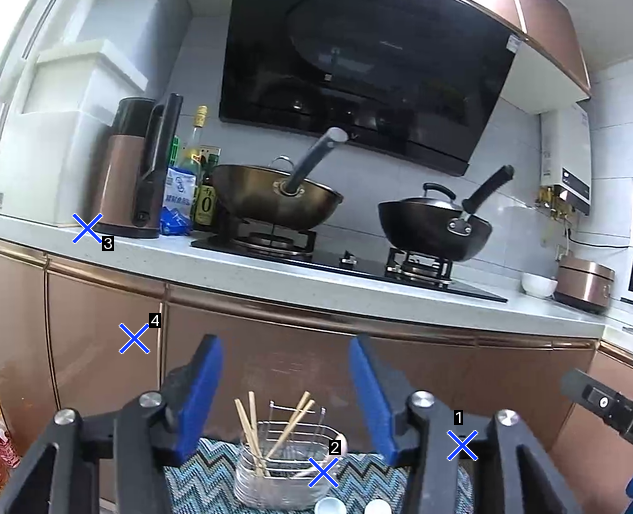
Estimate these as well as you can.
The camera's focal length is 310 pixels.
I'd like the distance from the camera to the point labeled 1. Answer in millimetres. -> 62 millimeters
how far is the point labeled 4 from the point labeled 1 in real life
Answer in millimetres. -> 512 millimeters
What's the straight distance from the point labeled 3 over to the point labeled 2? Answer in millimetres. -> 568 millimeters
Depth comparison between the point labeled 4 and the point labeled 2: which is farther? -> the point labeled 4
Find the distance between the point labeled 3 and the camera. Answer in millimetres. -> 446 millimeters
